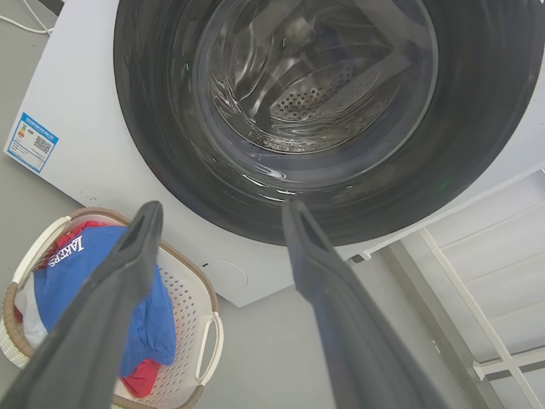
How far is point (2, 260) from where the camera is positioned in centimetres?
44.1

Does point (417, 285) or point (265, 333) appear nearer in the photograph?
point (265, 333)

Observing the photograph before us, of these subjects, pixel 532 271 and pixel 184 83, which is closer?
pixel 184 83

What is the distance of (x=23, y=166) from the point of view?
54.2 cm

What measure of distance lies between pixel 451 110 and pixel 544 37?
4.15 inches

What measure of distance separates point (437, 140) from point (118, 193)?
20.25 inches

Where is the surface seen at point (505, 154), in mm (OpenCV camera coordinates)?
(319, -70, 458)

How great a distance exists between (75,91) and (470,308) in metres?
2.044

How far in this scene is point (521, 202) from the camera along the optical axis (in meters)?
1.710

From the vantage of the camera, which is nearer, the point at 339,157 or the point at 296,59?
the point at 296,59

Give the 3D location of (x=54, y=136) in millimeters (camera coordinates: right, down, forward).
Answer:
(-371, -116, 468)

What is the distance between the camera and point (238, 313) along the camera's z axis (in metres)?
0.783

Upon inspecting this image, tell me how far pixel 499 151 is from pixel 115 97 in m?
0.513

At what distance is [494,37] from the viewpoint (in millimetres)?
332

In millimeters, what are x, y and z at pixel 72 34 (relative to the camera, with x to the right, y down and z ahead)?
(-270, -232, 366)

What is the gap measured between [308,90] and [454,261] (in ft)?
5.817

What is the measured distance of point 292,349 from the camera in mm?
864

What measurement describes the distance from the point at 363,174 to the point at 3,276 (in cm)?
58.3

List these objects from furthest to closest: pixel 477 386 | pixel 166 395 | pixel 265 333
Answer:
pixel 477 386
pixel 265 333
pixel 166 395

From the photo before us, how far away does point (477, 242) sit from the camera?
181.2 cm

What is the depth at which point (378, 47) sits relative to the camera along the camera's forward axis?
0.397 metres

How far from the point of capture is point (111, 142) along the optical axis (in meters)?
0.468

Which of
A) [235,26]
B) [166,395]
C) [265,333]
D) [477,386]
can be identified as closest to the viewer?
[235,26]
